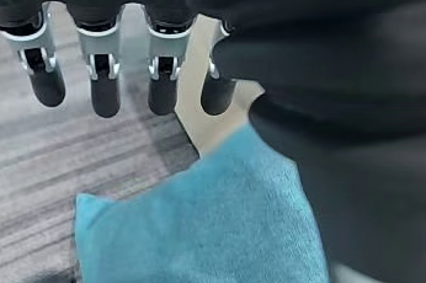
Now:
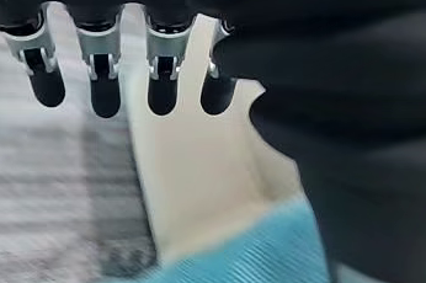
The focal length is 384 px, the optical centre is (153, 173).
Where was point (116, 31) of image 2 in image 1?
on the gripper
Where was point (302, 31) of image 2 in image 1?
on the gripper
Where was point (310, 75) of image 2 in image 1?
on the gripper
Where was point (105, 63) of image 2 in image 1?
on the gripper
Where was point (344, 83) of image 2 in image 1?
on the gripper
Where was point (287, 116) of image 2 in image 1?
on the gripper
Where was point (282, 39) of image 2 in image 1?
on the gripper
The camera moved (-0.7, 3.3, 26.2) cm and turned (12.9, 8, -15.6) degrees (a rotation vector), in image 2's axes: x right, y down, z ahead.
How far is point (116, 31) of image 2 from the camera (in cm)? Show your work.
Same point in image 1: it moves with the camera, so can't triangulate
Estimated depth ≈ 15.8 cm
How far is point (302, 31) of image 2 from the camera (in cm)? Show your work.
Same point in image 1: it moves with the camera, so can't triangulate
Estimated depth ≈ 5.6 cm
